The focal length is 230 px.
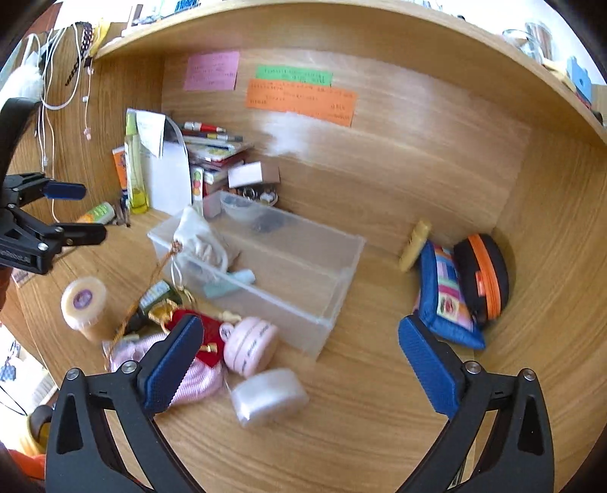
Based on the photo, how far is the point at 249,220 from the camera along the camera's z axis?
38.4 centimetres

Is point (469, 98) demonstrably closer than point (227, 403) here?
No

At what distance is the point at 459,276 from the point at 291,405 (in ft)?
0.992

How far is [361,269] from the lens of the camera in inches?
15.30

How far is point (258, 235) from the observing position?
1.286ft

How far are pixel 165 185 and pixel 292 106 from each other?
11.14 inches

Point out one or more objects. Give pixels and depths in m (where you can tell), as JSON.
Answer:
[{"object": "black-orange case", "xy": [485, 273], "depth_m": 0.242}, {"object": "pink round case", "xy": [248, 345], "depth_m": 0.189}, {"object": "blue pencil case", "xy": [444, 300], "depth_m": 0.267}, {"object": "clear plastic bin", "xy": [341, 262]}, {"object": "small teal tube", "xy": [227, 286], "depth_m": 0.236}, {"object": "yellow tube", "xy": [415, 247], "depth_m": 0.362}]

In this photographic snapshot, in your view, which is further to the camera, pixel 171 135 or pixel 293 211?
pixel 293 211

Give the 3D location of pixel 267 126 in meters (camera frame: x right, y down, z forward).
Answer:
(-0.061, -0.237, 0.396)

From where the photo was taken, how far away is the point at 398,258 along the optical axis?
0.434 m

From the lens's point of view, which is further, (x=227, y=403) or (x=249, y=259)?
(x=249, y=259)

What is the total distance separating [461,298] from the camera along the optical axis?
0.272 meters

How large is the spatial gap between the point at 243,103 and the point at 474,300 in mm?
512

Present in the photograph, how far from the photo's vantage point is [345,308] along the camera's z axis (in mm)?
317

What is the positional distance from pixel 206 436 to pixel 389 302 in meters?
0.304

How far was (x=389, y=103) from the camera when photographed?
0.301 m

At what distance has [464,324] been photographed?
0.819 feet

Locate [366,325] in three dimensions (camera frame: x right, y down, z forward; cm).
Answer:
(9.0, 9.9, 29.7)
